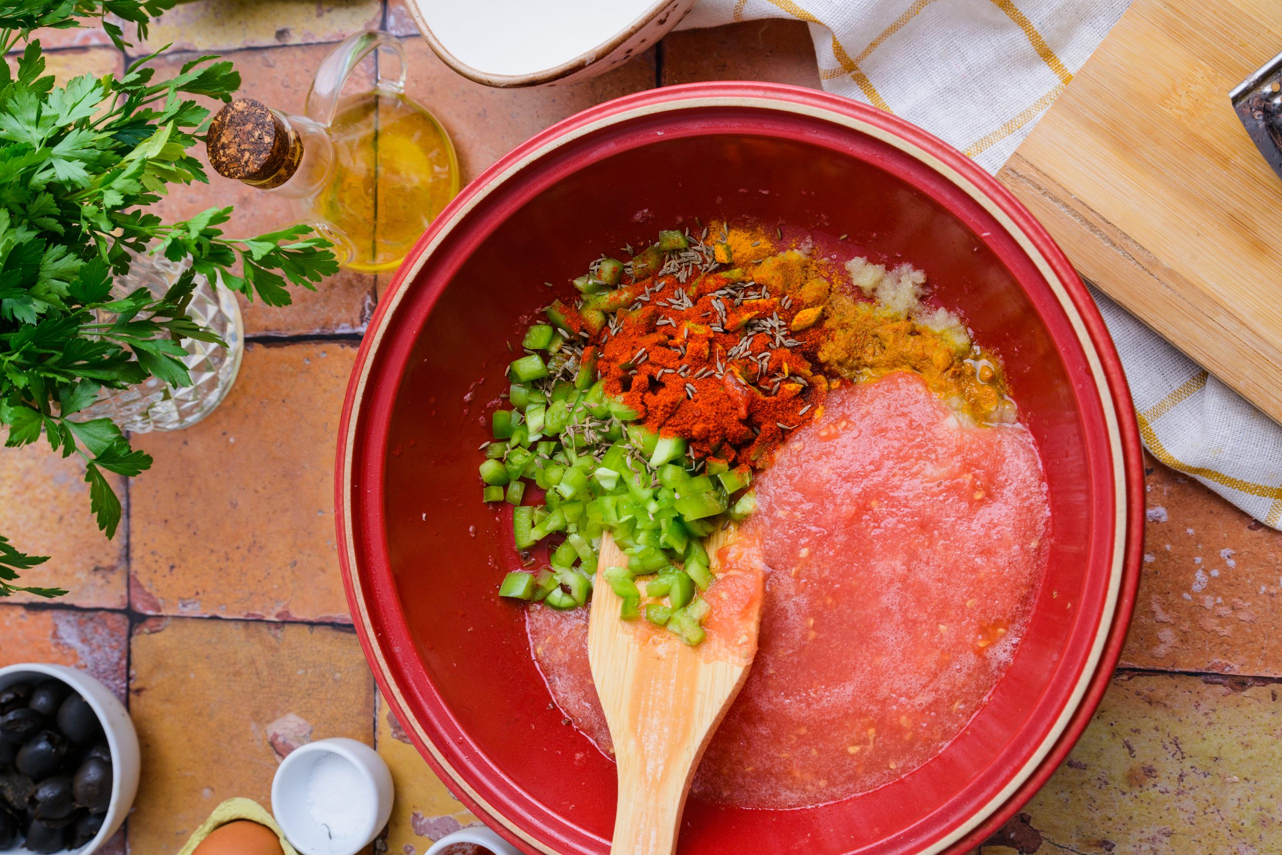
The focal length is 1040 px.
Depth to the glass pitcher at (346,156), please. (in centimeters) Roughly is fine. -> Roughly 45 cm.
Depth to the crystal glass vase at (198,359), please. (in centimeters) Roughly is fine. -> Roughly 46 cm.
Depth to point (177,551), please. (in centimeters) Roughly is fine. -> Roughly 50 cm.
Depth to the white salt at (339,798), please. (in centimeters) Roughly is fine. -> Roughly 47 cm.
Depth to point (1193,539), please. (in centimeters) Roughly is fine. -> Roughly 44 cm.
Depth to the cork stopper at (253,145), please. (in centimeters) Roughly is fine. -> Roughly 39 cm.
